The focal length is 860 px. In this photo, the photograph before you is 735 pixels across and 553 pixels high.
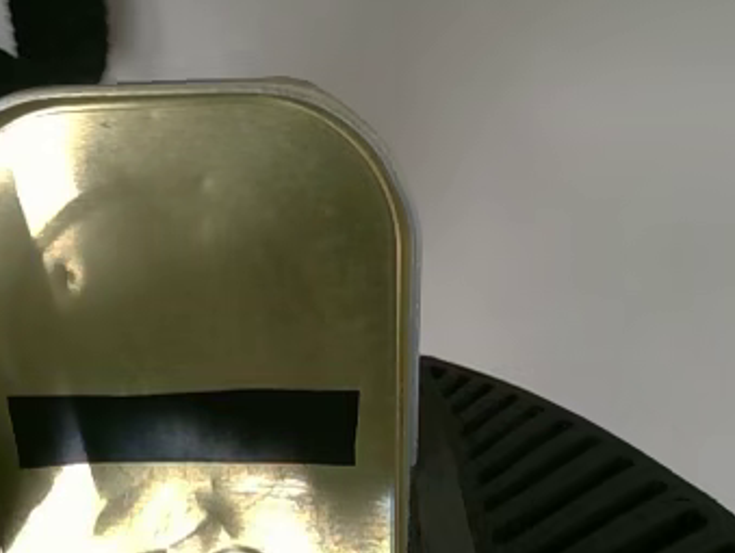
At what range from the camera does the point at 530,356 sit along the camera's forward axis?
253 millimetres

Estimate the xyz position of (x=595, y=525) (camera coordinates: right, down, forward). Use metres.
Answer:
(0.022, 0.024, 0.084)

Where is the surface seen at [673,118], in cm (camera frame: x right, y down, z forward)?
(8.3, -4.3, 24.9)

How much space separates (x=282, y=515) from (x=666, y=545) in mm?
40

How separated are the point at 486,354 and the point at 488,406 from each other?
149mm

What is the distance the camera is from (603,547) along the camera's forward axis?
80 mm

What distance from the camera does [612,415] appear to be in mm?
257

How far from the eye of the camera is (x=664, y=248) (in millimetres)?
252

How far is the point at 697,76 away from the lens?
0.248 m

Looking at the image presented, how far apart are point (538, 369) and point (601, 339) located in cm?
2.0

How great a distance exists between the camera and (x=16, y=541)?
95mm

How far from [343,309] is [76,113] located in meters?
0.035

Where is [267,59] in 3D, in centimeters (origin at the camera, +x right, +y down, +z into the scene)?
(-2.8, -6.0, 23.7)

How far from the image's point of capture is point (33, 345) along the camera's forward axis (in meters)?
0.091

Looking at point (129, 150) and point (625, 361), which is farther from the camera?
point (625, 361)

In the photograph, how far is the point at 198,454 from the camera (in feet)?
0.310

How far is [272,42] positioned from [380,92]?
33 mm

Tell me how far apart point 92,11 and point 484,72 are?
0.354 feet

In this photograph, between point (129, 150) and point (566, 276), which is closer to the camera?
point (129, 150)

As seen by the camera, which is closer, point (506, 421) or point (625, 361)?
point (506, 421)

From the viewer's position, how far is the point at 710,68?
248 mm
